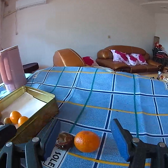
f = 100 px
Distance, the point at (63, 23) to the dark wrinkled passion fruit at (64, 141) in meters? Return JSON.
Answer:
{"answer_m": 2.61}
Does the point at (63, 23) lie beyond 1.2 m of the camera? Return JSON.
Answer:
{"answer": true}
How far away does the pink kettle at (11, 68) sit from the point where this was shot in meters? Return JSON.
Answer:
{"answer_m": 0.37}
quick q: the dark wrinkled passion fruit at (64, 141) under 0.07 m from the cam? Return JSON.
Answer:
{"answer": false}
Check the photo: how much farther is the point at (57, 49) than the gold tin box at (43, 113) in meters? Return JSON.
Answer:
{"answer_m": 2.13}
